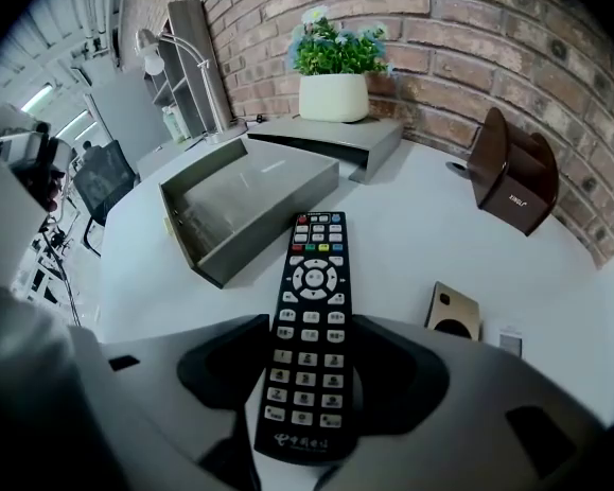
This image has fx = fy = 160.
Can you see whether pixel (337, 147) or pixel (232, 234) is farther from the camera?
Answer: pixel (337, 147)
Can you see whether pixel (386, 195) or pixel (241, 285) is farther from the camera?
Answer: pixel (386, 195)
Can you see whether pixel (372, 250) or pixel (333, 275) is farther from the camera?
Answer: pixel (372, 250)
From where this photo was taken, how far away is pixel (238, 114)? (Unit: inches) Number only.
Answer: 20.9
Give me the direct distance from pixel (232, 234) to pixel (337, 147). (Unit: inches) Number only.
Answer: 7.3
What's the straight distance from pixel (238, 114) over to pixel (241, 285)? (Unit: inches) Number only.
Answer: 29.5
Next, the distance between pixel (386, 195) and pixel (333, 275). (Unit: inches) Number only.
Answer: 5.3
